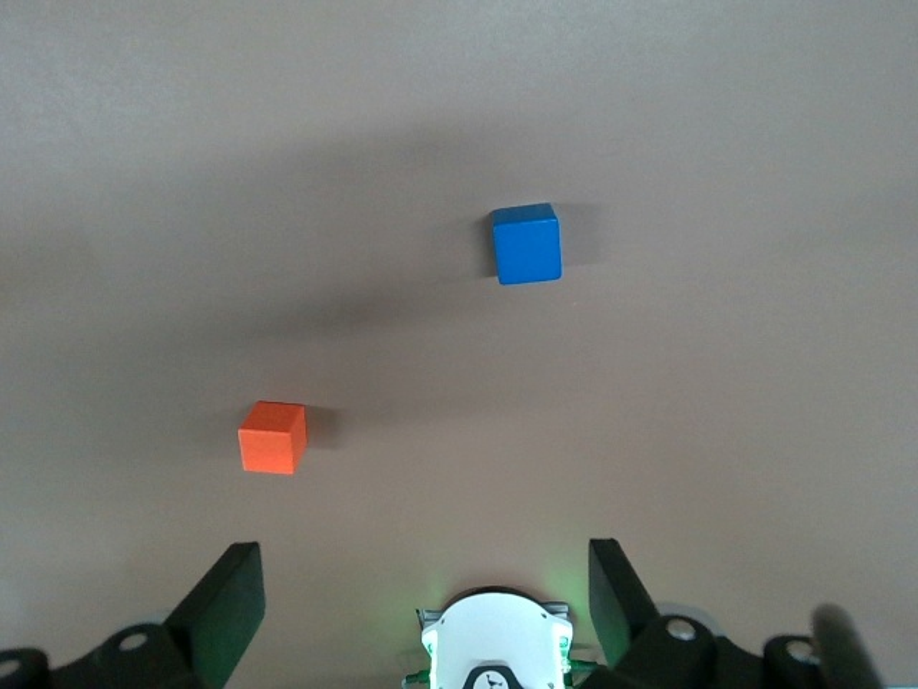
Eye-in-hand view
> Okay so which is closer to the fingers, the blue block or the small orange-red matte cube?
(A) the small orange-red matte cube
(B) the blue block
B
